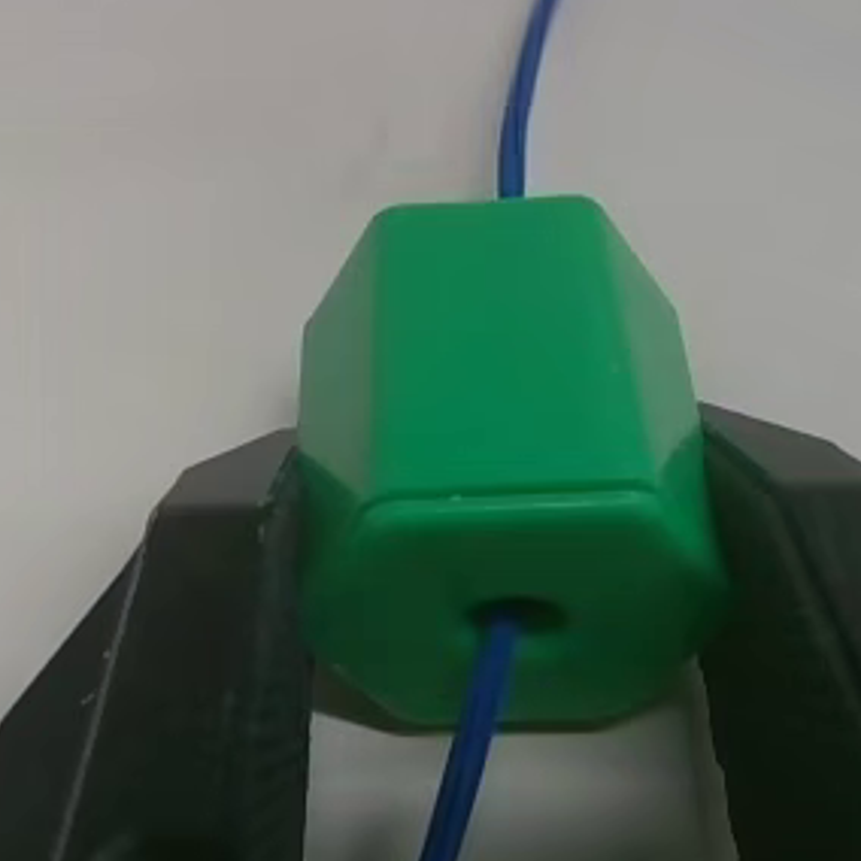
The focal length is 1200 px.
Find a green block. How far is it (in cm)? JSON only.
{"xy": [498, 407], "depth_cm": 8.0}
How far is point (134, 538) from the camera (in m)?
0.10
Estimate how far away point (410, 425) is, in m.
0.08
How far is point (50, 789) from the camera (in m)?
0.06
